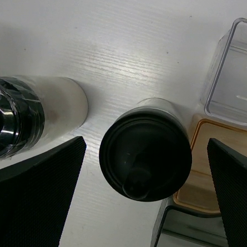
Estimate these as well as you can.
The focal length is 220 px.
Are my fingertips within 1 cm of the black-capped condiment bottle at pixel <144, 157>? (yes/no)
no
